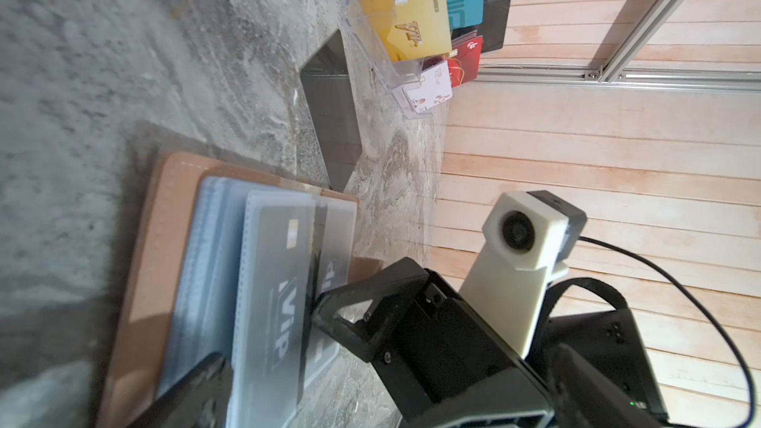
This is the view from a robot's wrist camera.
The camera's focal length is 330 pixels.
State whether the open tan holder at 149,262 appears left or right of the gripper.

left

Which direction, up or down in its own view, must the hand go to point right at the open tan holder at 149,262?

up

